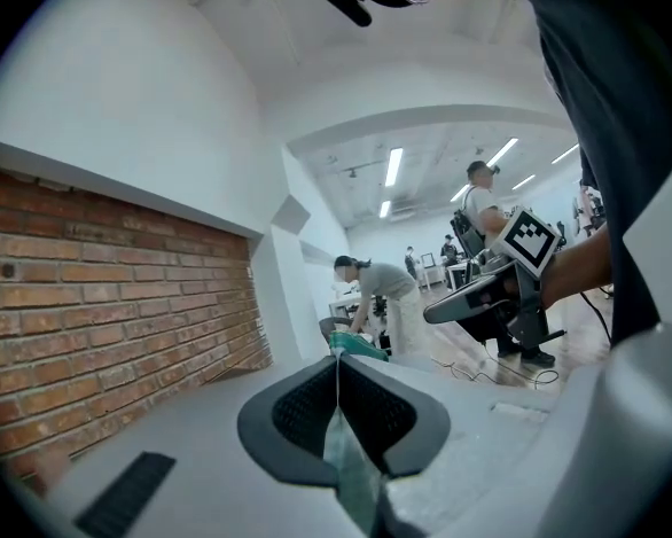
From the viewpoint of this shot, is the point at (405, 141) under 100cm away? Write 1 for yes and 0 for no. 0
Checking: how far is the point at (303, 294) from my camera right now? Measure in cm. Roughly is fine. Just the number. 123
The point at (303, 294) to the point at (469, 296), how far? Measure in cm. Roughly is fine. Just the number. 114
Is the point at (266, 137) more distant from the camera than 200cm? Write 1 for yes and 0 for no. 0
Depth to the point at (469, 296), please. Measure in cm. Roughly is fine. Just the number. 17
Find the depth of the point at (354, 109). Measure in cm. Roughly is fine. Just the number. 104
